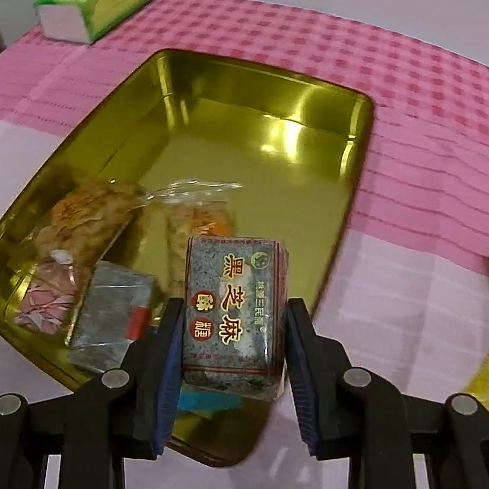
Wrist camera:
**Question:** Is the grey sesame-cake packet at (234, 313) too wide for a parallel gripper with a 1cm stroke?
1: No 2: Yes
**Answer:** 2

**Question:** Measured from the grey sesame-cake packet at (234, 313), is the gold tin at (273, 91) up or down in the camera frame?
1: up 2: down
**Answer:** 1

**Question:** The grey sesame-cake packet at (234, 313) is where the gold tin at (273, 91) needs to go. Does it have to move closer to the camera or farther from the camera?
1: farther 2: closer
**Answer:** 2

